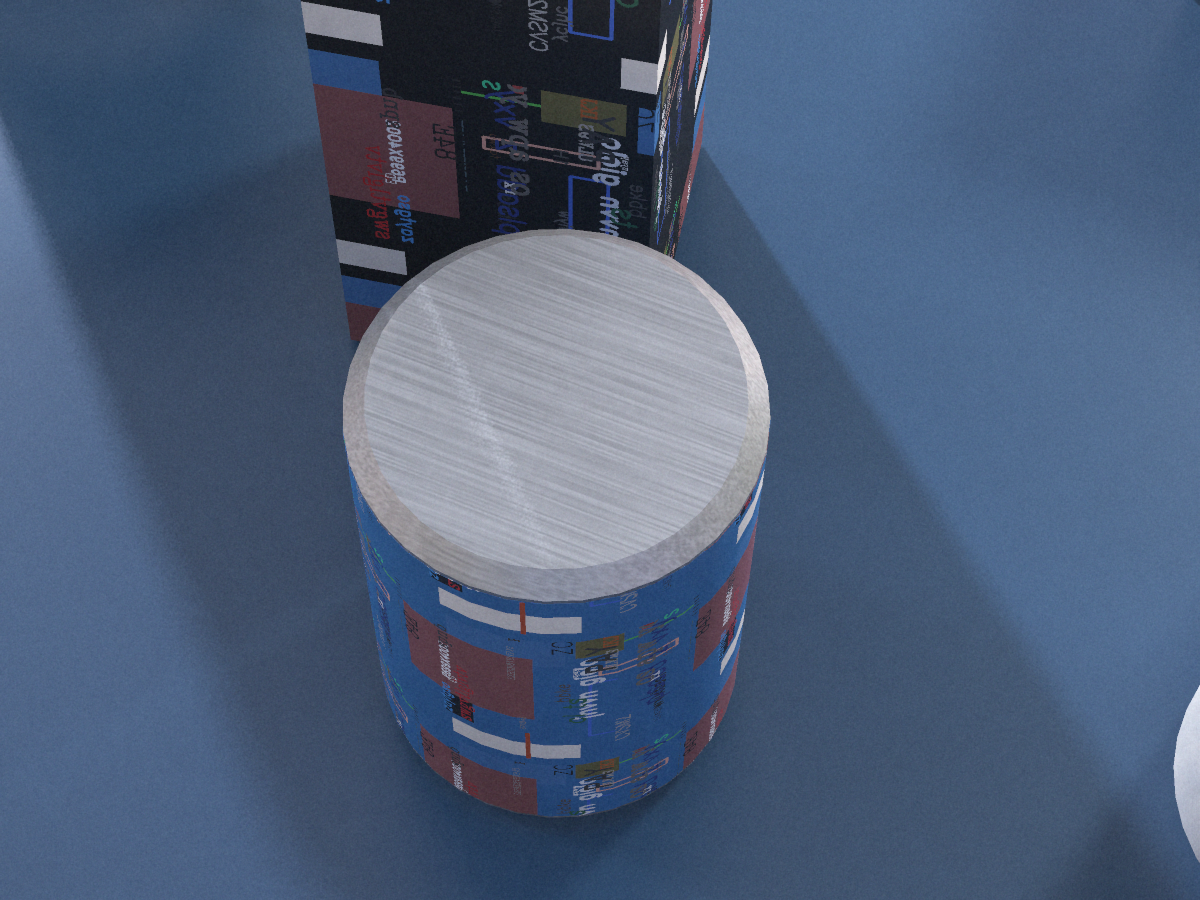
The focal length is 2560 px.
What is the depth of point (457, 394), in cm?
43.9
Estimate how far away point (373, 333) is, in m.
0.447
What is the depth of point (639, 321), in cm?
44.6
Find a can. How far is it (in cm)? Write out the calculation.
Position in the image: (557, 514)
Opposite edges: (353, 494), (752, 549)
Span in the image = sqrt((752 - 353)^2 + (549 - 494)^2) = 403 px
Real span ≈ 7.3 cm
Distance = focal length * real span / span in the image = 2560 * 7.3 / 403 = 46.4 cm
